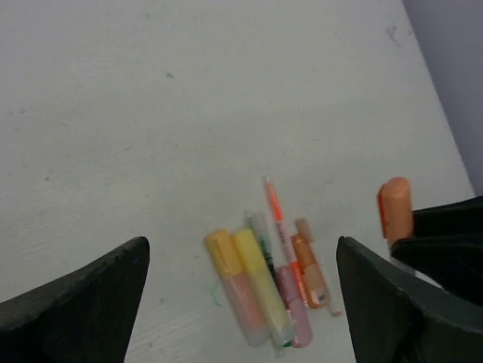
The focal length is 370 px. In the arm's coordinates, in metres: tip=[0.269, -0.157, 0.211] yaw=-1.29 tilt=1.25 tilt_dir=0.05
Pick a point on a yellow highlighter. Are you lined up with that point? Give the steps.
Yellow highlighter: at (245, 244)
Spot straight below the gripper: (118, 272)
Error right in the image ≈ 0.115 m
Error up in the image ≈ 0.034 m
Image right, in the arm's axes = (cos(yaw), sin(yaw)) = (cos(-1.29), sin(-1.29)) = (0.277, -0.961)
Image up, in the arm's axes = (-sin(yaw), cos(yaw)) = (0.961, 0.277)
Move = error right · image right + error up · image up = 0.115 · (0.277, -0.961) + 0.034 · (0.961, 0.277) = (0.065, -0.101) m
Goal = tip + move = (0.269, -0.157) + (0.065, -0.101) = (0.334, -0.258) m
Length of the move = √(0.065² + (-0.101)²) = 0.120 m
Lined up (within 0.02 m)? 0.120 ≥ 0.02, so no
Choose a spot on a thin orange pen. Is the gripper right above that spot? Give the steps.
Thin orange pen: at (274, 204)
Spot straight below the gripper: (118, 272)
Error right in the image ≈ 0.161 m
Error up in the image ≈ 0.085 m
Image right, in the arm's axes = (cos(yaw), sin(yaw)) = (cos(-1.29), sin(-1.29)) = (0.277, -0.961)
Image up, in the arm's axes = (-sin(yaw), cos(yaw)) = (0.961, 0.277)
Move = error right · image right + error up · image up = 0.161 · (0.277, -0.961) + 0.085 · (0.961, 0.277) = (0.126, -0.131) m
Goal = tip + move = (0.269, -0.157) + (0.126, -0.131) = (0.395, -0.288) m
Length of the move = √(0.126² + (-0.131)²) = 0.182 m
Lined up (within 0.02 m)? 0.182 ≥ 0.02, so no
